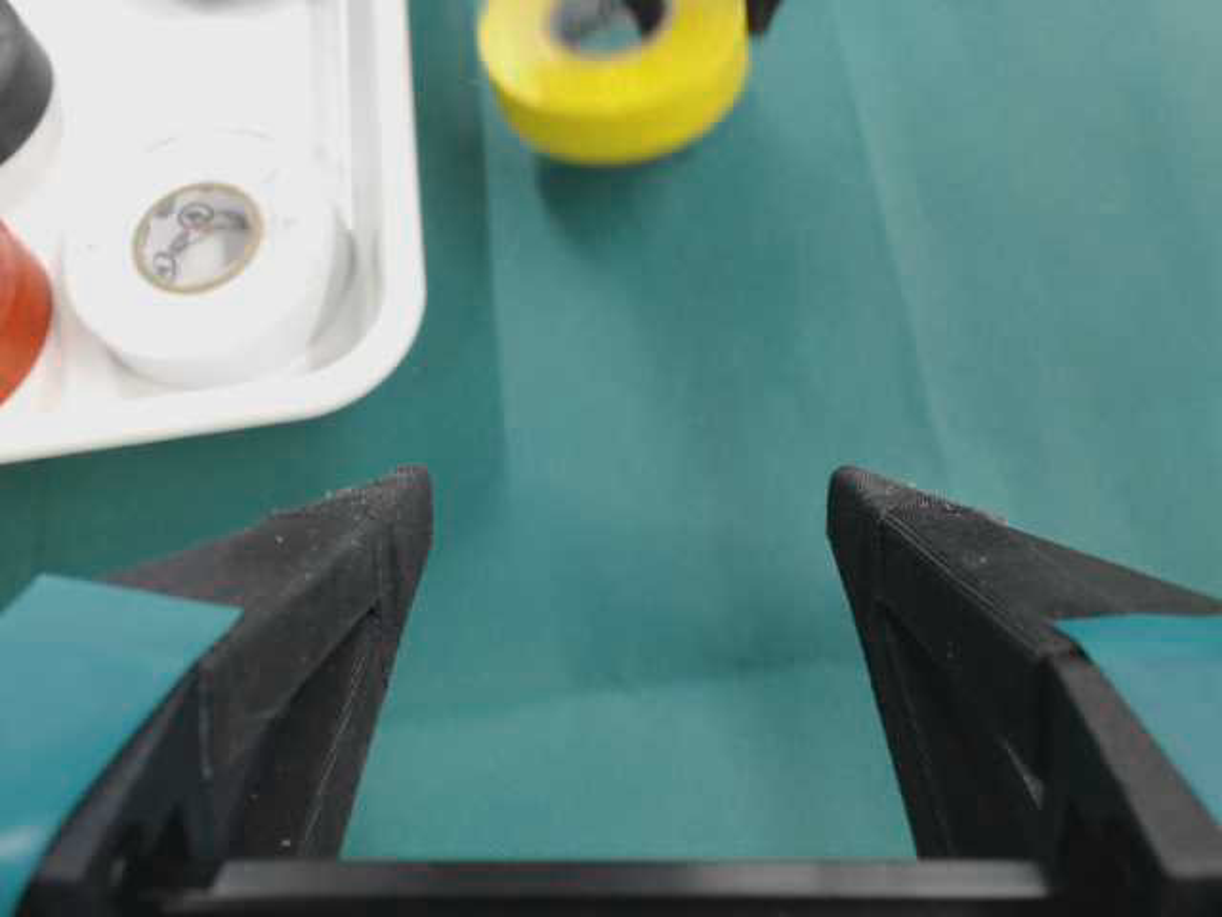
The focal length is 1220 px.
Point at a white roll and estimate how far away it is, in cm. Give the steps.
Position in the image: (201, 239)
Opposite edges: (141, 371), (272, 142)
Size in pixels = √((272 - 141)² + (371 - 142)²) = 264 px
Real size ≈ 7.0 cm
Distance from the camera = focal length × real size / size in pixels = 1220 × 7.0 / 264 = 32.3 cm
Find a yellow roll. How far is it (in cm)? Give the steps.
Position in the image: (613, 65)
Opposite edges: (491, 83), (743, 83)
Size in pixels = 743 - 491 = 252 px
Real size ≈ 6.1 cm
Distance from the camera = focal length × real size / size in pixels = 1220 × 6.1 / 252 = 29.5 cm
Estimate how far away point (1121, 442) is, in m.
0.29
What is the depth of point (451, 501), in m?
0.30
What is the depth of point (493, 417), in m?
0.31
